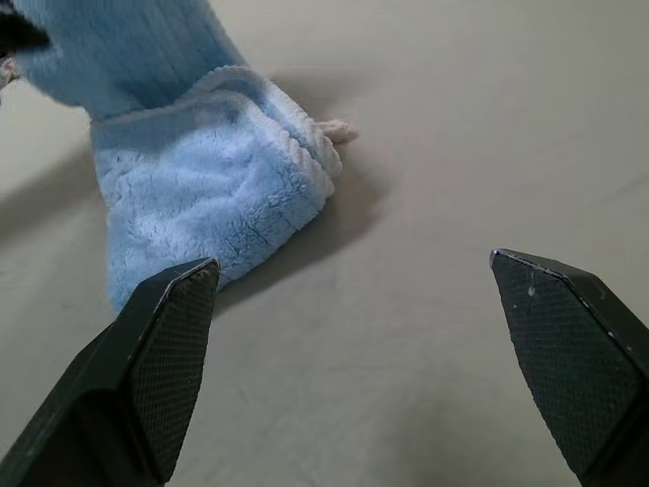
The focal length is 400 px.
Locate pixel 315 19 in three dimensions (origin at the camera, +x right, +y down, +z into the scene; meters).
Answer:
(-0.003, -0.190, 0.339)

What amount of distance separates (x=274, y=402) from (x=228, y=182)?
9.6 centimetres

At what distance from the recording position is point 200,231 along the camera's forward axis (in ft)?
0.573

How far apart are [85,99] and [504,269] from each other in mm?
242

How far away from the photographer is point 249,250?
173mm

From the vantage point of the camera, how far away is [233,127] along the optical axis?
0.194 m

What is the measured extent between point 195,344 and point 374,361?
0.249 ft

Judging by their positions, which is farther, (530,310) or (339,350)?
(339,350)

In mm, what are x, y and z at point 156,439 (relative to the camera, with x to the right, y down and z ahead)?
(-26, 32, 64)

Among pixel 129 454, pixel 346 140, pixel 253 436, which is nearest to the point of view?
pixel 129 454

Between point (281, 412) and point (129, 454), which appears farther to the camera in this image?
point (281, 412)

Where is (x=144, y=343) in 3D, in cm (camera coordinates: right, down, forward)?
(-2.7, 1.6, 6.2)

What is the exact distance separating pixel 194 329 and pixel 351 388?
0.245 ft

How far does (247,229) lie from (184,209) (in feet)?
0.129

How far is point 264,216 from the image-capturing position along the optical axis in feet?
0.550

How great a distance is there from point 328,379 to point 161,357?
3.46 inches

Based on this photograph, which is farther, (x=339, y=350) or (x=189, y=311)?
(x=339, y=350)

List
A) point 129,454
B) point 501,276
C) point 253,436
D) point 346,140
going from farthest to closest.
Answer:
1. point 346,140
2. point 253,436
3. point 501,276
4. point 129,454

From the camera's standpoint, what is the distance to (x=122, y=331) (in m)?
0.064

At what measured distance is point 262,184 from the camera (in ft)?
0.556

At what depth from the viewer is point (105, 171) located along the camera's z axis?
0.222 meters

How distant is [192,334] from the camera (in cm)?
8.1

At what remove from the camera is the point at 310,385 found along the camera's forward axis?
14.5cm
